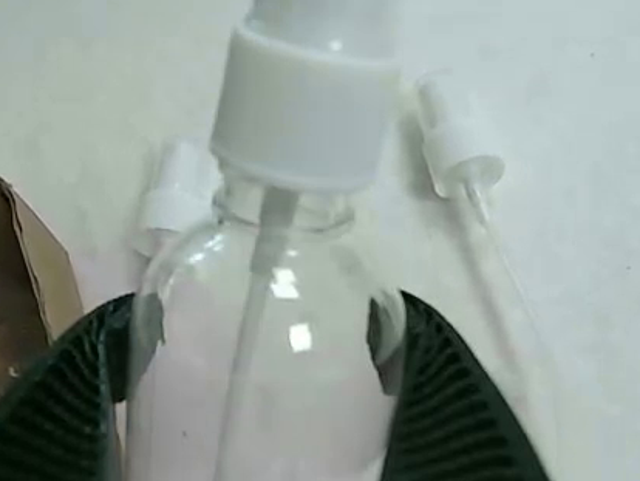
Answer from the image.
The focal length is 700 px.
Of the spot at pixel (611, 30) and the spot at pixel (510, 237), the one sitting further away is the spot at pixel (611, 30).
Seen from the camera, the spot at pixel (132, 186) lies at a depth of twenty-seven centimetres.
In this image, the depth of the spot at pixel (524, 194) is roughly twenty-five centimetres.
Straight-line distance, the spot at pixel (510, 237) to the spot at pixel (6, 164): twenty centimetres.
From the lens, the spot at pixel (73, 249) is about twenty-five centimetres away.
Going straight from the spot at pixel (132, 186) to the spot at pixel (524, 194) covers fifteen centimetres.
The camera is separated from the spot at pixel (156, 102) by twenty-nine centimetres.
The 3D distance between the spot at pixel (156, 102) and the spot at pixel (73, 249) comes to seven centimetres.
